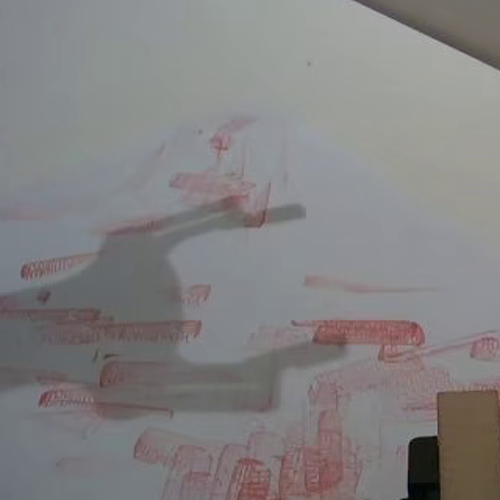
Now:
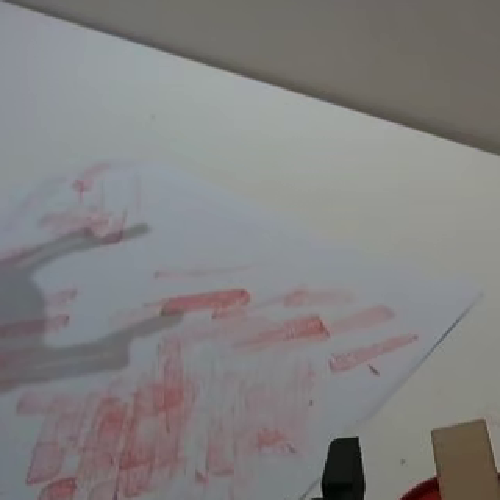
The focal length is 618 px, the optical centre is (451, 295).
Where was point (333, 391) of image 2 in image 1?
out of view
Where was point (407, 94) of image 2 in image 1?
out of view
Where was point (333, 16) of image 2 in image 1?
out of view
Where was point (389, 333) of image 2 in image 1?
out of view
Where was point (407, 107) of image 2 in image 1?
out of view
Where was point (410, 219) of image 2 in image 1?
out of view
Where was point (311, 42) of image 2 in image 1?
out of view
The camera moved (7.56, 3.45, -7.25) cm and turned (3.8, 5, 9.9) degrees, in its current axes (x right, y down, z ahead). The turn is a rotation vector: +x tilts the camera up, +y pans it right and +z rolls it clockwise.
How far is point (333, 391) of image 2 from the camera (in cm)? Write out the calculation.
In image 1: out of view, so can't triangulate
Estimated depth ≈ 27.0 cm
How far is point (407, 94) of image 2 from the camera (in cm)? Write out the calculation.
In image 1: out of view, so can't triangulate
Estimated depth ≈ 44.0 cm
